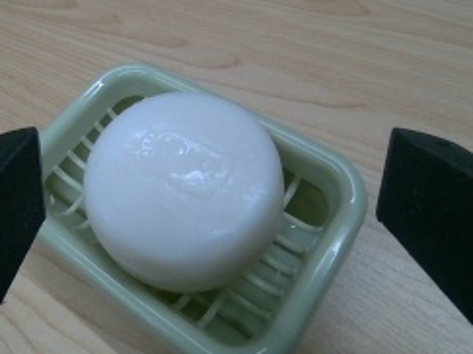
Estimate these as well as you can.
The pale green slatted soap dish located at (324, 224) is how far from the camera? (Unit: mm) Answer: 146 mm
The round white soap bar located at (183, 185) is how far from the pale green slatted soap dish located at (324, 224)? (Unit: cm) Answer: 5.4 cm
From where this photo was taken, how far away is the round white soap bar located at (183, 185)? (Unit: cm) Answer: 12.9 cm
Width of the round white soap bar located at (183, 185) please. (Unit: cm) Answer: 6.3 cm
